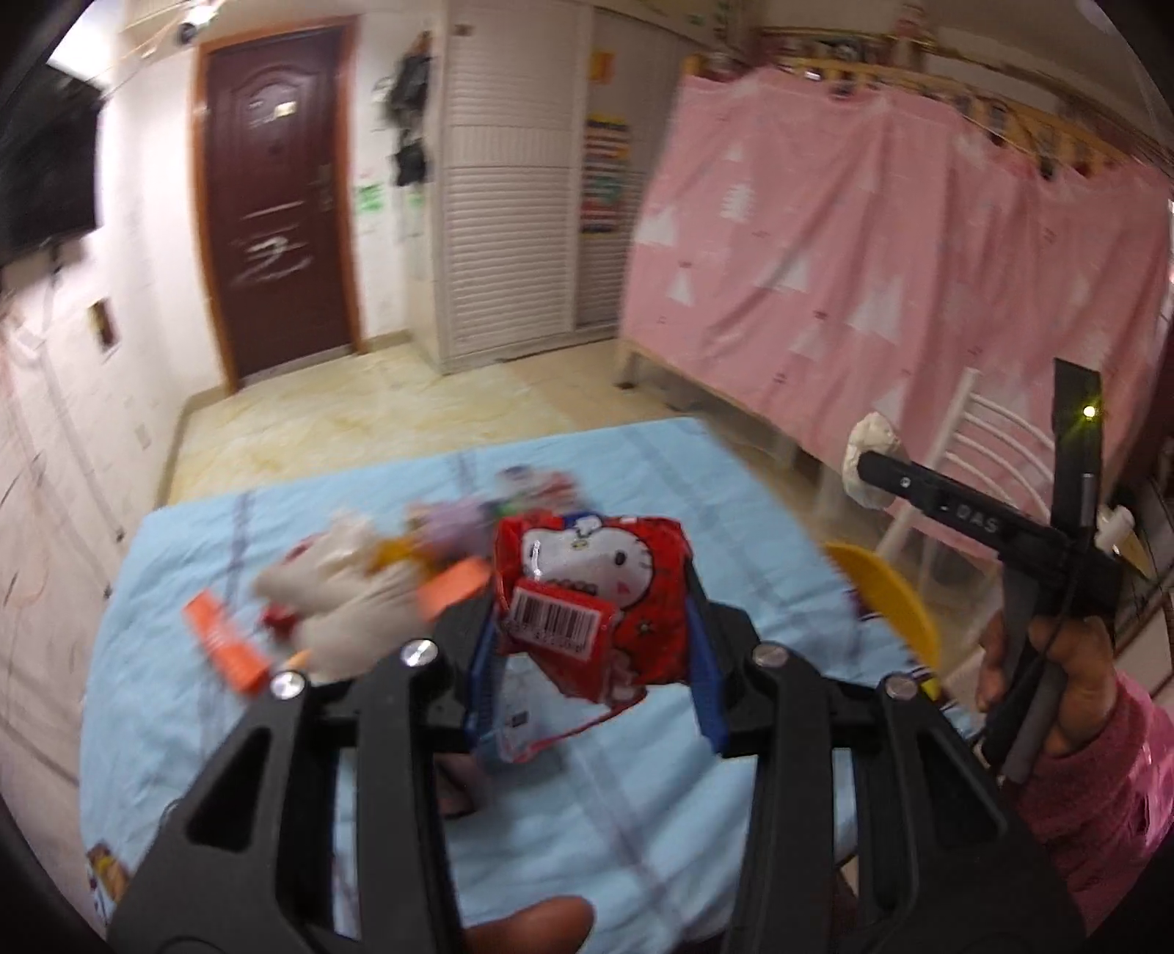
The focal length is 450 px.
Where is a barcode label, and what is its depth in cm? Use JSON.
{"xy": [556, 624], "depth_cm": 9.5}
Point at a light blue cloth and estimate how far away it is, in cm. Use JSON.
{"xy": [629, 816], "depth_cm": 16.6}
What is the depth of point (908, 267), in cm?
105.1
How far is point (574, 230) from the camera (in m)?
2.168
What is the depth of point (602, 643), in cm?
9.3
